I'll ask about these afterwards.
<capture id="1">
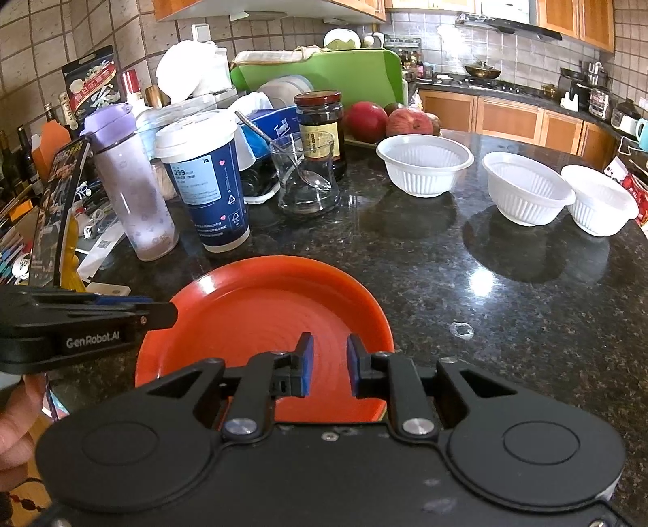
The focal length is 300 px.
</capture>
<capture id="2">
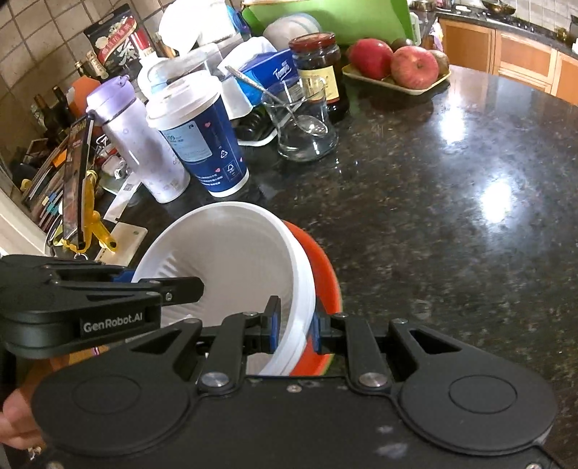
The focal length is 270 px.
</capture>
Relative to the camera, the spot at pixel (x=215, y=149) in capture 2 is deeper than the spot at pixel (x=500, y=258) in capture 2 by 8.4 cm.
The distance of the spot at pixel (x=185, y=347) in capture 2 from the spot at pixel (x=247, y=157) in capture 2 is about 36.6 cm.
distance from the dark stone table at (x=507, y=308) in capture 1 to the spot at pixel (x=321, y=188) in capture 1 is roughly 25.8 cm
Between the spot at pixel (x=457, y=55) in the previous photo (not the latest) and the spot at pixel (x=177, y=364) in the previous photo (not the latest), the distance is 325.5 cm.
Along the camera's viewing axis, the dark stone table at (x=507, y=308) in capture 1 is 24.2 cm out.
